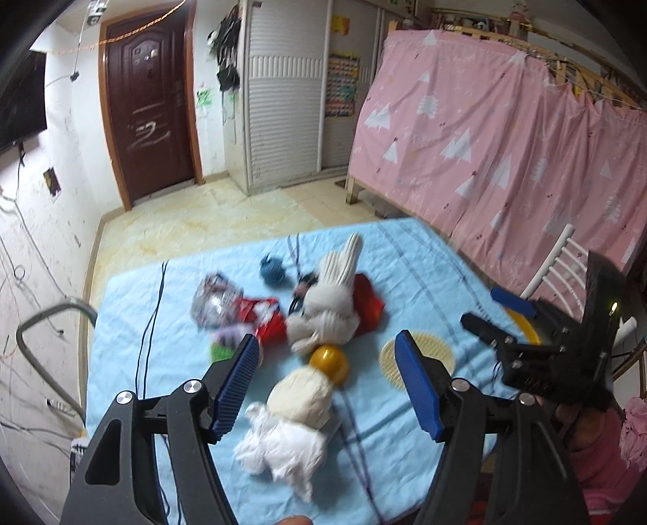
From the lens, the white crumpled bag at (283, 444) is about 15 cm away.
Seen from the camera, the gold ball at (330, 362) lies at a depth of 22 cm.
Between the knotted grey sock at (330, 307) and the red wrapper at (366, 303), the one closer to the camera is the knotted grey sock.
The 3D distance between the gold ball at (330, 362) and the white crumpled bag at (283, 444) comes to 9 cm.
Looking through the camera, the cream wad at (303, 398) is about 18 cm away.
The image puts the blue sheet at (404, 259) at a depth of 38 cm.
